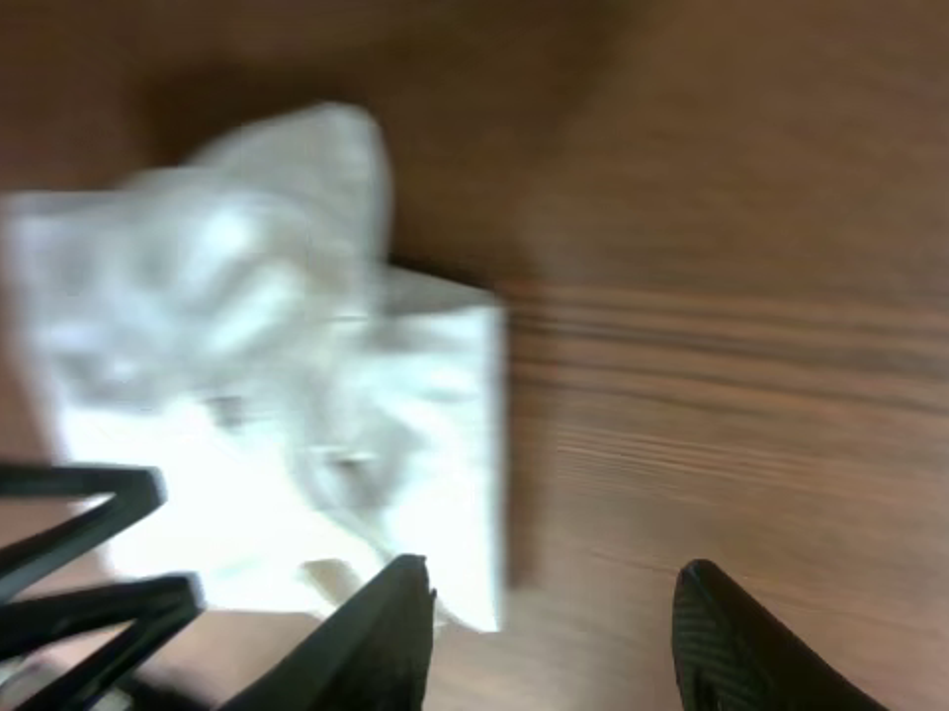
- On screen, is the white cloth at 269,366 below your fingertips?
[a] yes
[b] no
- [b]
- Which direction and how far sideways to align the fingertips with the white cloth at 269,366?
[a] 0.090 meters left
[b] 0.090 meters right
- [a]
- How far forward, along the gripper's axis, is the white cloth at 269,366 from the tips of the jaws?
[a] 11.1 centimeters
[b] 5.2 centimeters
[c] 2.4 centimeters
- [a]
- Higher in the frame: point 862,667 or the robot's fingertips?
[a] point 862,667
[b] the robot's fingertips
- [b]
